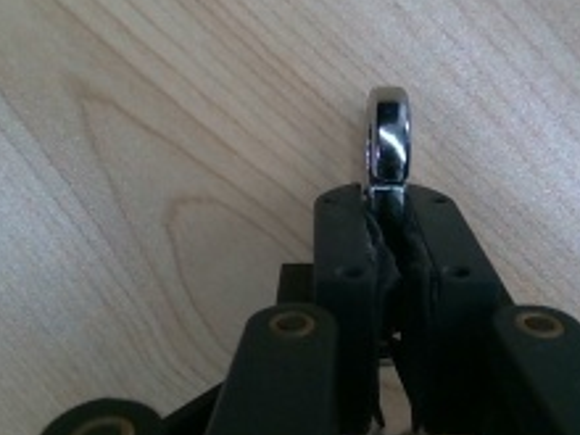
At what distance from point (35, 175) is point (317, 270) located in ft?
0.228

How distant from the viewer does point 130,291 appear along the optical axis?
0.117 metres

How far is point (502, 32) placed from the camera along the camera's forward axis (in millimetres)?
107

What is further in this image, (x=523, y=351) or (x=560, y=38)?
(x=560, y=38)

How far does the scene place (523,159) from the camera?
0.107 m

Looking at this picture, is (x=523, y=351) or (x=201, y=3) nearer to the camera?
(x=523, y=351)

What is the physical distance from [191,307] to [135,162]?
0.101 ft

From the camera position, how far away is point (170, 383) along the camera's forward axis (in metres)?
0.117

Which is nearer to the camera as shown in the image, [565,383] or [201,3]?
[565,383]

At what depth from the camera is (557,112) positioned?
0.349 ft

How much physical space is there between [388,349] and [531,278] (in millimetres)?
37

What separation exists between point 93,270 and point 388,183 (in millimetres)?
64

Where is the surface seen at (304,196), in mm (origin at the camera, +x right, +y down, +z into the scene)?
(3, -4, 112)

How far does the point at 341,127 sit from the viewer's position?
11.1cm

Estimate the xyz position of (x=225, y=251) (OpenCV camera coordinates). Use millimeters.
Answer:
(-12, 7, 114)

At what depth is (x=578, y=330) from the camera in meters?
0.068

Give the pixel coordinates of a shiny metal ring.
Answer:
[388,138]

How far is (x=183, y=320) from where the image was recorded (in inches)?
4.57
